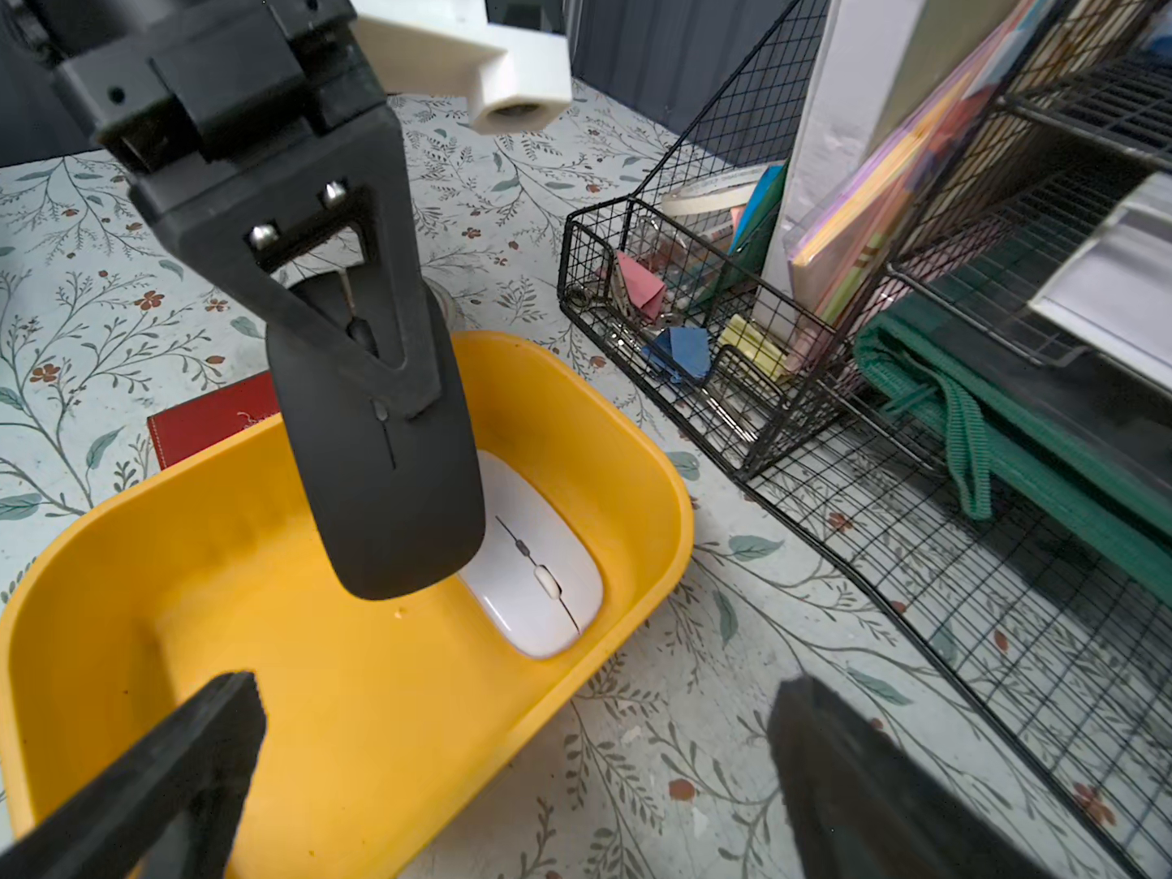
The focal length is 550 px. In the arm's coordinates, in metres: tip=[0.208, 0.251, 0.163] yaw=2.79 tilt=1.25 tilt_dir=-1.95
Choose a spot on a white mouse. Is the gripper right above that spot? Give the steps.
White mouse: pixel (532, 579)
Where the gripper would land: (488, 849)
Error right in the picture ≈ 0.014 m
Error up in the picture ≈ 0.088 m
Picture right, in the arm's axes = (cos(yaw), sin(yaw)) = (cos(2.79), sin(2.79)) = (-0.939, 0.344)
Picture up, in the arm's axes = (-sin(yaw), cos(yaw)) = (-0.344, -0.939)
Move = error right · picture right + error up · picture up = 0.014 · (-0.939, 0.344) + 0.088 · (-0.344, -0.939) = (-0.043, -0.078) m
Target = tip + move = (0.208, 0.251) + (-0.043, -0.078) = (0.165, 0.173) m
Distance to move = √((-0.043)² + (-0.078)²) = 0.089 m
Lined up (within 0.02 m)? 0.089 ≥ 0.02, so no
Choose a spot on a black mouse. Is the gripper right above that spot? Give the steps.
Black mouse: pixel (392, 475)
Where the gripper would land: (488, 849)
Error right in the picture ≈ -0.039 m
Error up in the picture ≈ 0.074 m
Picture right, in the arm's axes = (cos(yaw), sin(yaw)) = (cos(2.79), sin(2.79)) = (-0.939, 0.344)
Picture up, in the arm's axes = (-sin(yaw), cos(yaw)) = (-0.344, -0.939)
Move = error right · picture right + error up · picture up = -0.039 · (-0.939, 0.344) + 0.074 · (-0.344, -0.939) = (0.011, -0.083) m
Target = tip + move = (0.208, 0.251) + (0.011, -0.083) = (0.219, 0.168) m
Distance to move = √(0.011² + (-0.083)²) = 0.084 m
Lined up (within 0.02 m)? 0.084 ≥ 0.02, so no
